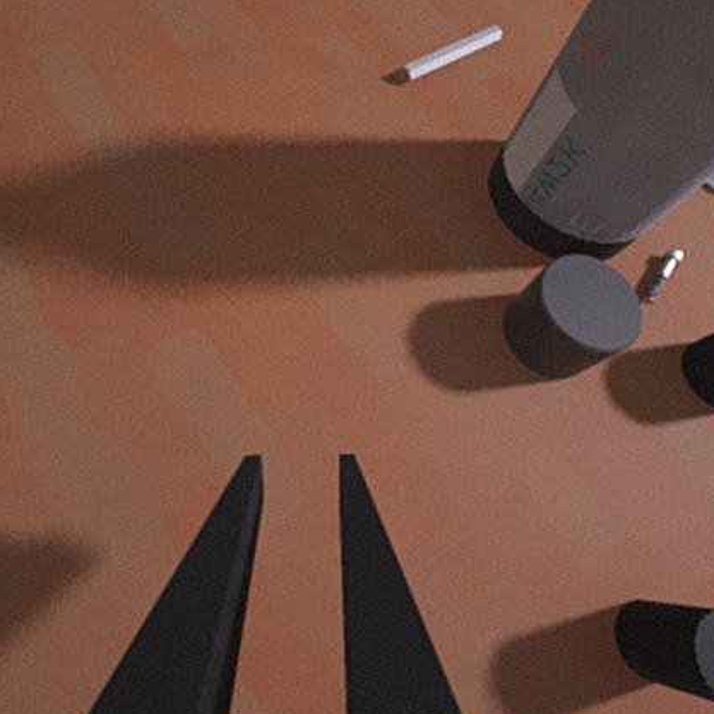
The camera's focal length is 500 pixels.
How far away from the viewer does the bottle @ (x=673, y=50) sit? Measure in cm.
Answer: 11.9 centimeters.
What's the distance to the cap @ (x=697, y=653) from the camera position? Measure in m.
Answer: Depth: 0.123 meters.
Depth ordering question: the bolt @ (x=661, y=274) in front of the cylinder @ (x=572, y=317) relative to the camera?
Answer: Nope.
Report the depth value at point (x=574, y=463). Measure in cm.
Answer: Roughly 16.6 centimeters.
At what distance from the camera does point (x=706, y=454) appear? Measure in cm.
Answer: Estimated at 17.5 centimeters.
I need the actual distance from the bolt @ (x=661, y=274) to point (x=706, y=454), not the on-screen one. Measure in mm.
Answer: That's roughly 67 millimeters.
